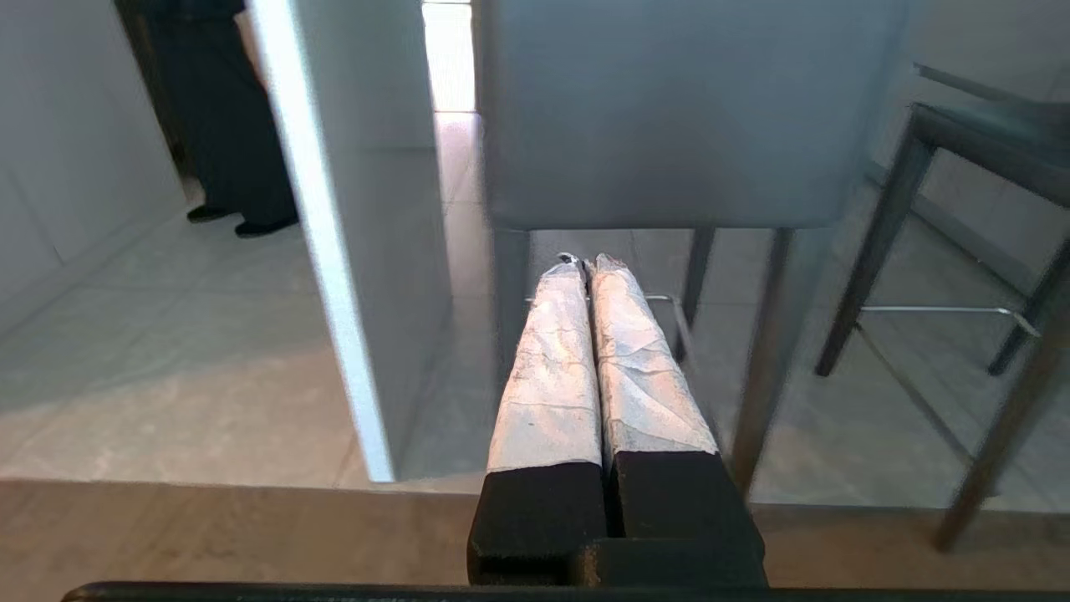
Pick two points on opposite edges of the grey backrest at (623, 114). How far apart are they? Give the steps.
Actual size ≈ 36.4 cm
Edge pixels: (483, 114), (873, 114)
Apparent size = 873 - 483 = 390 px
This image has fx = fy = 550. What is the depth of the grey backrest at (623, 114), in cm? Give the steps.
Distance = focal length * actual size / apparent size = 550 * 36.4 / 390 = 51.3 cm
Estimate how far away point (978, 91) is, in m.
1.557
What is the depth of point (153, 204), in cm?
172.6
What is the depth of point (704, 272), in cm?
107.0
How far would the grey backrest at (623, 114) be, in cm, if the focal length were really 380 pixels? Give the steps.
Distance = focal length * actual size / apparent size = 380 * 36.4 / 390 = 35.5 cm
